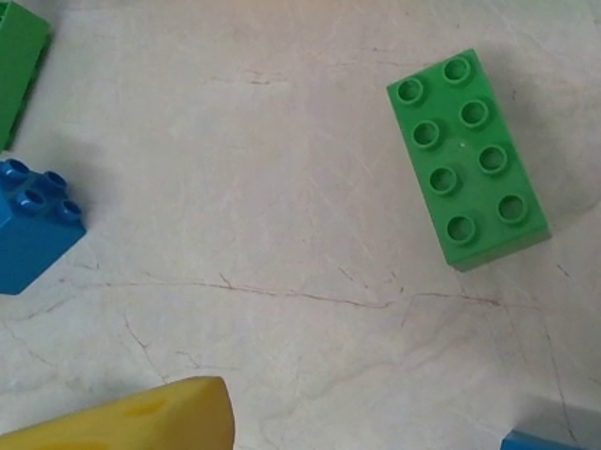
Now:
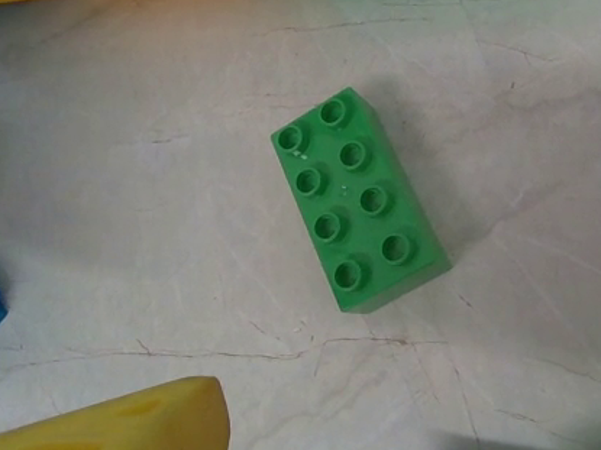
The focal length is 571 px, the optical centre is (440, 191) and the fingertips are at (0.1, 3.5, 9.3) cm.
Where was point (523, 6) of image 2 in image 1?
out of view
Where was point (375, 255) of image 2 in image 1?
[490, 213]
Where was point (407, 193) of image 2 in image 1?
[517, 158]
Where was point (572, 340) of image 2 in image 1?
out of view
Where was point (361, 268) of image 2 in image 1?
[475, 223]
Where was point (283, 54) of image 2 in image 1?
[393, 12]
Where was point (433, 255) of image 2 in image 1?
[540, 221]
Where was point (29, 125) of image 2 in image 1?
[123, 52]
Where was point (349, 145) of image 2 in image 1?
[472, 104]
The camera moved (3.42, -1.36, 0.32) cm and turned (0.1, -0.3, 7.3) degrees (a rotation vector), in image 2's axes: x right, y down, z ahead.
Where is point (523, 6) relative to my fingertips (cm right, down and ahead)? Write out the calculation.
In image 1: out of view, so can't triangulate
Estimated depth ≈ 19.1 cm
Right of the camera = (x - centre x) * depth / focal length = (523 - 440) * 19.1 / 571 = 2.8 cm
Down from the camera = (y - centre y) * depth / focal length = (6 - 191) * 19.1 / 571 = -6.2 cm
Offset = (right, down, depth) - fingertips = (2.8, -6.2, 19.1) - (0.1, 3.5, 9.3) = (2.7, -9.7, 9.8) cm
Between the fingers? no
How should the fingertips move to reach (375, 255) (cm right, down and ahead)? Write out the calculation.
In image 1: (490, 213)
Lens distortion: small
Without the rotation = (490, 213) rotated by (-0.1, 0.3, -7.3) degrees = (495, 207)
Parallax in x = 495 - 375 = 120 px
Pixels from centre = 495 - 440 = 55 px
Depth = (focal length * move right - pixels from centre * move ahead) / parallax = (571 * 3.42 - 55 * 0.32) / 120 = (1952.82 - 17.6) / 120 = 1935.22 / 120 = 16.1 cm
Right of the camera = (x - centre x) * depth / focal length = (375 - 440) * 16.1 / 571 = -1.8 cm
Down from the camera = (y - centre y) * depth / focal length = (255 - 191) * 16.1 / 571 = 1.8 cm
Offset = (right, down, depth) - fingertips = (-1.8, 1.8, 16.1) - (0.1, 3.5, 9.3) = (-1.9, -1.7, 6.8) cm
Between the fingers? no
